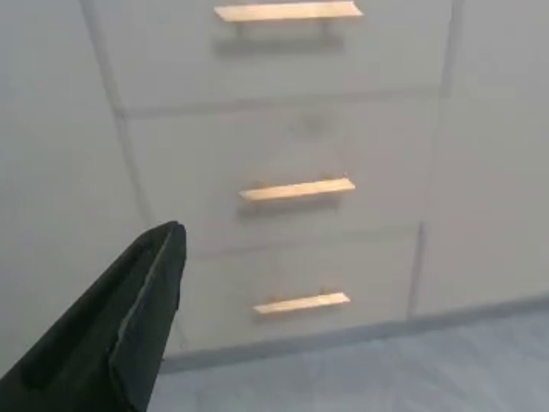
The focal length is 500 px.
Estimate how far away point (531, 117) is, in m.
0.73
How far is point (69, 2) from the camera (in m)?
0.49
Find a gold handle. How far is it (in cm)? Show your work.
Position in the image: (337, 8)
Endpoints: (217, 14), (357, 8)
Span in the image = √((357 − 217)² + (14 − 8)²) = 140 px
Physical span ≈ 15.3 cm
Distance from the camera = focal length × physical span / span in the image = 500 × 15.3 / 140 = 54.6 cm
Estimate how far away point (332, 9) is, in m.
0.55
